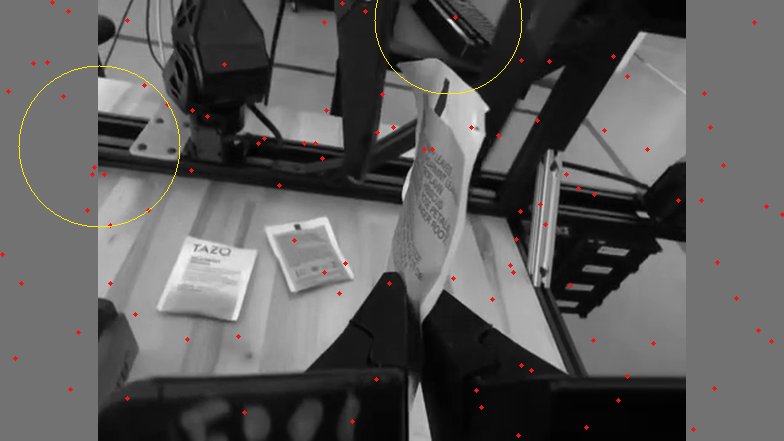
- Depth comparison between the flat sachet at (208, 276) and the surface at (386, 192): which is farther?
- That would be the surface at (386, 192).
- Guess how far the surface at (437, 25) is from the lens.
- Depth: 77.7 centimetres.
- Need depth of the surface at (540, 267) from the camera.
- Roughly 44.8 centimetres.
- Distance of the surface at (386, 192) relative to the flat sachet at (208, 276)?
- Around 22.0 centimetres.
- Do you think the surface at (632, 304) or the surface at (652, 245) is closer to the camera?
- Pretty sure it's the surface at (652, 245).
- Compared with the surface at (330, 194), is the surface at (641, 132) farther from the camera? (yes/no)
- yes
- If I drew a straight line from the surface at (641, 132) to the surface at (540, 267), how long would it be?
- roughly 286.9 centimetres
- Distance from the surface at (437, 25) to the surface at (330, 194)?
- Roughly 49.5 centimetres.
